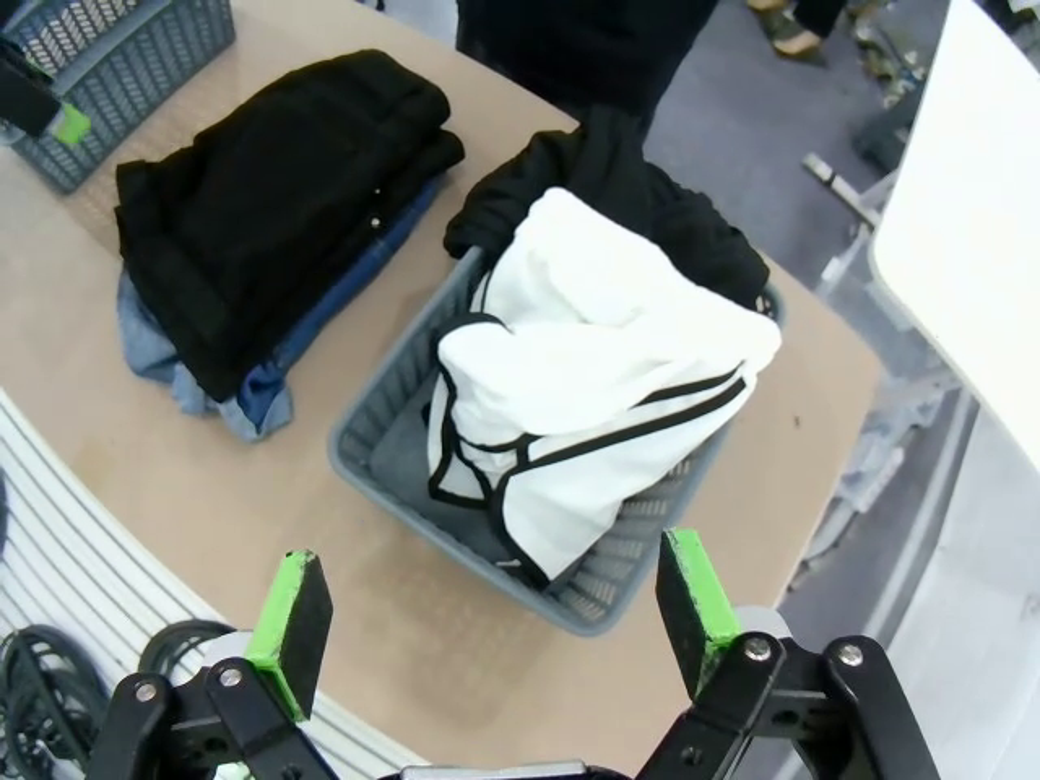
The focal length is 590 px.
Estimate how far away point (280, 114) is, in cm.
47.1
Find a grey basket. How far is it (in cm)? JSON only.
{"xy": [587, 602], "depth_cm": 42.1}
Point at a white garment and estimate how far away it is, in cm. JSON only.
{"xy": [590, 366], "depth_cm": 37.9}
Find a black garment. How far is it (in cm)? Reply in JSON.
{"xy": [239, 228], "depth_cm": 42.9}
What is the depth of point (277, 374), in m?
0.456
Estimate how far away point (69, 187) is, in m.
0.474
